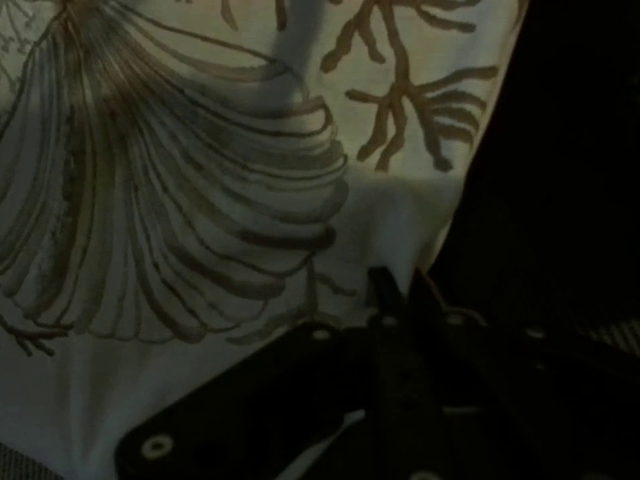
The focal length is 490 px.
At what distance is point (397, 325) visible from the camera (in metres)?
0.125

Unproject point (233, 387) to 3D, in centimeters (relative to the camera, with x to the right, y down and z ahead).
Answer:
(-1.8, 3.0, 10.0)

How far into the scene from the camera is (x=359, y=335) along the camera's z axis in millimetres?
128

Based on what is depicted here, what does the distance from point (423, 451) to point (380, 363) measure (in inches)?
1.12

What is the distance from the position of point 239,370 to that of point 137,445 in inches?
1.07

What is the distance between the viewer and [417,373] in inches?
3.87

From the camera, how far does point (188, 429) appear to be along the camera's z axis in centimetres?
8.8

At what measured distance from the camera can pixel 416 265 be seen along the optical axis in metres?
0.157

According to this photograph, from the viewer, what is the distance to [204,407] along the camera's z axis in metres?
0.094

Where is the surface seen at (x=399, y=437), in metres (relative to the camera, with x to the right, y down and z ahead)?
(0.013, 0.031, 0.078)

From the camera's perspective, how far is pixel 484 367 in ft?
0.331

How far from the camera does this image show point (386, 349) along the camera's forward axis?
10.9 cm

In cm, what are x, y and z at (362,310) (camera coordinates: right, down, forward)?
(1.4, 2.4, 16.4)

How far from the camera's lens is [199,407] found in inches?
3.70
